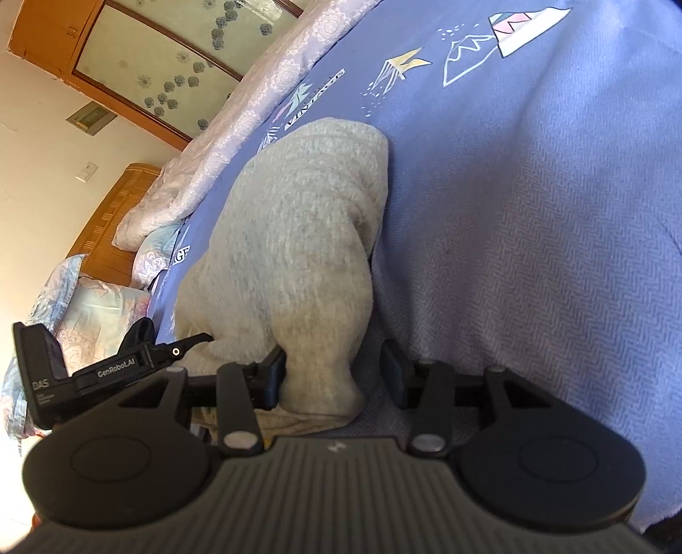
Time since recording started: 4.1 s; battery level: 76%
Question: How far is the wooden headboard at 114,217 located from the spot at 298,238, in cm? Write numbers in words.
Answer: one hundred seventy-seven centimetres

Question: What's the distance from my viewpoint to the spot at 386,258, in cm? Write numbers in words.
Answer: eighteen centimetres

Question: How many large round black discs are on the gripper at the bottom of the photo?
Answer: Two discs.

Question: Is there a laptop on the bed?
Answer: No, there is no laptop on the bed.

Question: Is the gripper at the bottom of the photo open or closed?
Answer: It is open, with a gap between its two jaws.

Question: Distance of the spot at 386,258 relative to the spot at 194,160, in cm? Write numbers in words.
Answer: one hundred forty-three centimetres

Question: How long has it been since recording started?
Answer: It has been 4.1 s since recording started.

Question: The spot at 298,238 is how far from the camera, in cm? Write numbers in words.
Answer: thirteen centimetres

